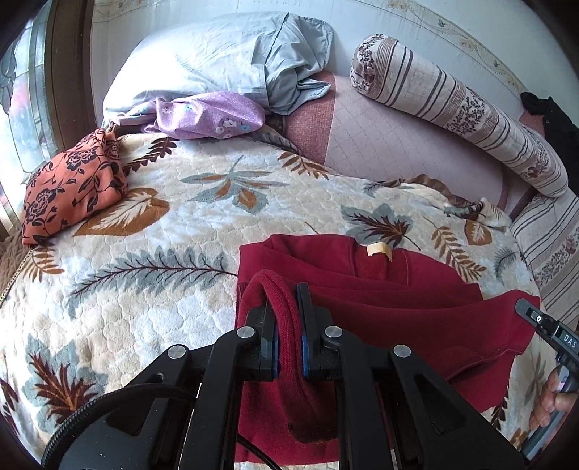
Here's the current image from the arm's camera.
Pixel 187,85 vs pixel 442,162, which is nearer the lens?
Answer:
Pixel 187,85
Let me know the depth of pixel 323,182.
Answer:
41.8 centimeters
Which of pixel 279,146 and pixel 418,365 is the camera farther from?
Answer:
Pixel 279,146
